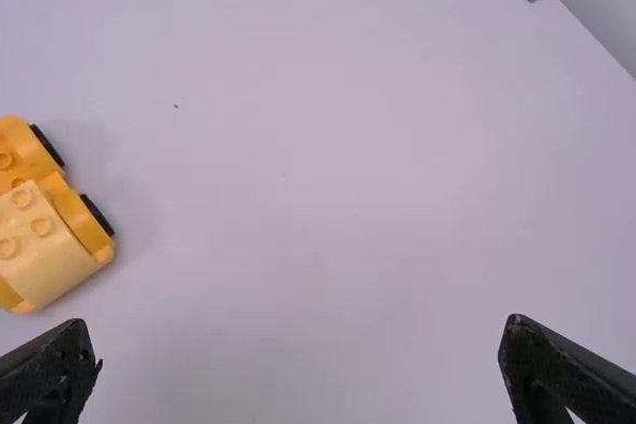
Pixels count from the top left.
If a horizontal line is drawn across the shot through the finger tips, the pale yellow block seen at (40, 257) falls above it.
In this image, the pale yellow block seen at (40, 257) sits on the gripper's left.
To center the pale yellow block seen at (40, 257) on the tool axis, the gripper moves 11cm to the left and 4cm down.
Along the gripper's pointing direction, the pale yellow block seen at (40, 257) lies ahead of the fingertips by 8cm.
